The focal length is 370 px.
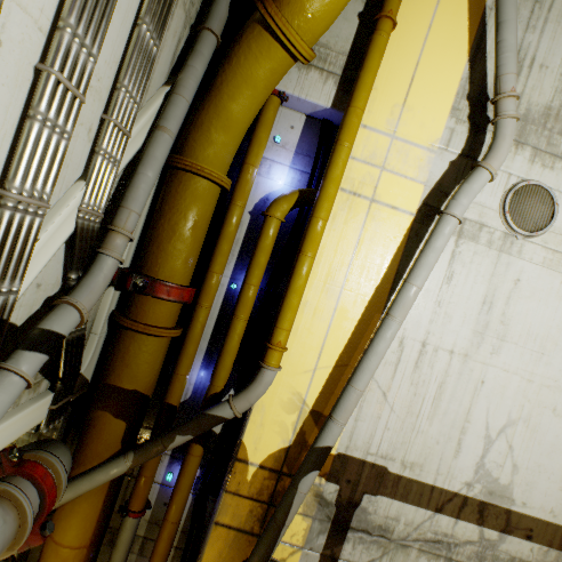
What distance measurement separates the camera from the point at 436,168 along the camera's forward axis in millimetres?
5190

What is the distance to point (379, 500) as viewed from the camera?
17.4 ft

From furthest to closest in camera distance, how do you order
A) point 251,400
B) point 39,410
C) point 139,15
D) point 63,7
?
point 251,400, point 39,410, point 139,15, point 63,7

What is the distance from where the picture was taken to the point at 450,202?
4.68 metres

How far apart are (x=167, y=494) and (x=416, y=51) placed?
24.3ft

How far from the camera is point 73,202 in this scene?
3.11m

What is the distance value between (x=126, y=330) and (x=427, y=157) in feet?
15.7

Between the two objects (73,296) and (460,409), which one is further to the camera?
(460,409)

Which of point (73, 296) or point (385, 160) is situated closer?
point (73, 296)

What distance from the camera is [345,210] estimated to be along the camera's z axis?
202 inches

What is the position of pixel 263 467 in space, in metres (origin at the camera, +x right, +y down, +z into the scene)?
(-0.25, 2.62, 5.18)

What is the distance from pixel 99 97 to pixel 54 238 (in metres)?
1.29

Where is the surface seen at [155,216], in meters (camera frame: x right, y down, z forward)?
(-1.67, -0.87, 4.84)

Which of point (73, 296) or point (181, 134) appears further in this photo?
point (181, 134)

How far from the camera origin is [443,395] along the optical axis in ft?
17.4

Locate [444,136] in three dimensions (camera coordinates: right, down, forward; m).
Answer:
(2.32, -2.06, 5.18)

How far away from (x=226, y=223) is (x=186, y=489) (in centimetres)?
378

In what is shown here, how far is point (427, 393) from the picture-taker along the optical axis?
5286 mm

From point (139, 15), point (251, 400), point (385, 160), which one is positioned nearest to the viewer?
point (139, 15)

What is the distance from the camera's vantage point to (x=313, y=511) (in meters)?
5.24

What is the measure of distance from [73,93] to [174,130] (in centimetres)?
166

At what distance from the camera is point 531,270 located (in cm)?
532

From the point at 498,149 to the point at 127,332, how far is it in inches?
209
